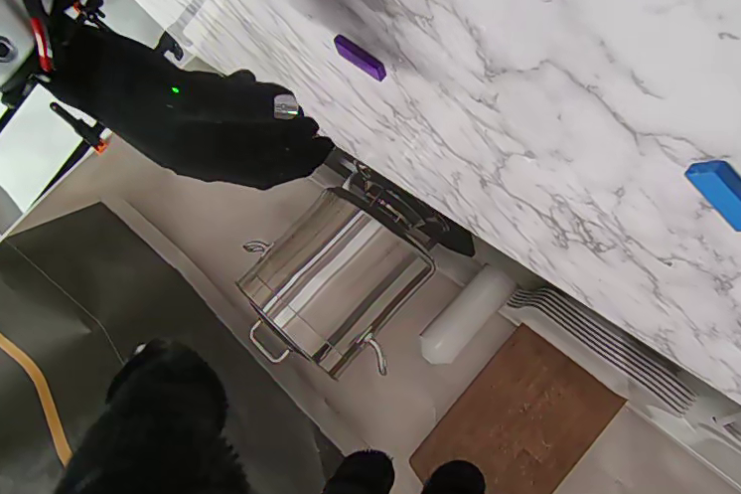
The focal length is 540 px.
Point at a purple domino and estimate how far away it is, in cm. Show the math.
Location: (347, 47)
Endpoints: (334, 40), (385, 74)
Apparent span = √((385 − 334)² + (74 − 40)²) = 61 px
Actual span ≈ 4.8 cm
Depth = focal length × actual span ÷ apparent span = 540 × 4.8 ÷ 61 = 42.5 cm
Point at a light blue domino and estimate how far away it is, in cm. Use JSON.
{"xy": [713, 176], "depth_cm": 24.1}
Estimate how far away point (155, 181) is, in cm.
107.9
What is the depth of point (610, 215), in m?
0.376
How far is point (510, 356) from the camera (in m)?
0.721
